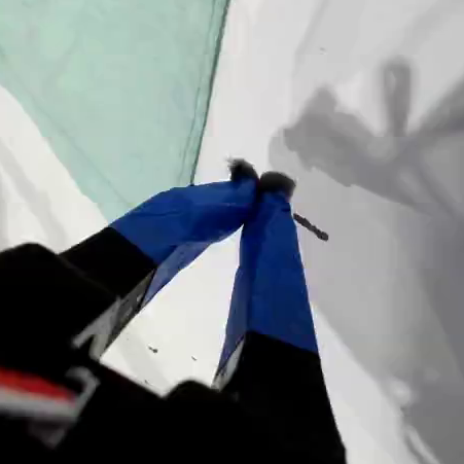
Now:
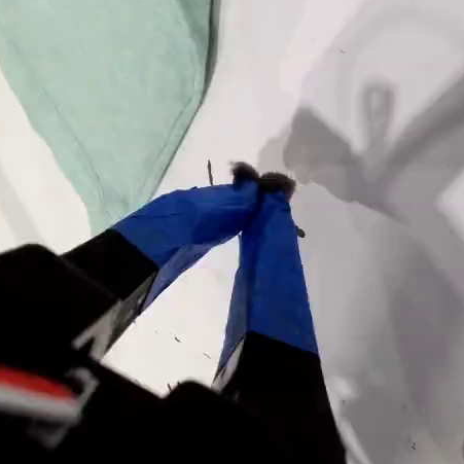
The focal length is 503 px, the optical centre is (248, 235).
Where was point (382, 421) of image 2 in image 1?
[445, 422]
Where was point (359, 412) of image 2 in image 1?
[421, 415]
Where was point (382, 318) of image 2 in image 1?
[420, 305]
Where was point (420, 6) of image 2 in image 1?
out of view
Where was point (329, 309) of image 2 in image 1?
[365, 306]
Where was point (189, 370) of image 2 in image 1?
hidden
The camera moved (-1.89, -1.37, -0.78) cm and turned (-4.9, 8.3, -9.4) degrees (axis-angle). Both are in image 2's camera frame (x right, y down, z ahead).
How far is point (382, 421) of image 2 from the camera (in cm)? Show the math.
In image 1: (445, 422)
Lens distortion: small
Corrected for the turn = (445, 422) rotated by (4.9, -8.3, 9.4) degrees = (334, 390)
Disparity in x = 334 - 382 = -48 px
Pixels from centre = 334 - 248 = 86 px
Depth = (focal length * move right - pixels from centre * move ahead) / disparity = (503 * (-1.89) - 86 * (-0.78)) / (-48) = (-950.67 - (-67.08)) / (-48) = -883.59 / (-48) = 18.4 cm
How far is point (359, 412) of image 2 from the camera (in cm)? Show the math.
In image 1: (421, 415)
Lens distortion: small
Corrected for the turn = (421, 415) rotated by (4.9, -8.3, 9.4) degrees = (314, 381)
Disparity in x = 314 - 359 = -45 px
Pixels from centre = 314 - 248 = 66 px
Depth = (focal length * move right - pixels from centre * move ahead) / disparity = (503 * (-1.89) - 66 * (-0.78)) / (-45) = (-950.67 - (-51.48)) / (-45) = -899.19 / (-45) = 20.0 cm
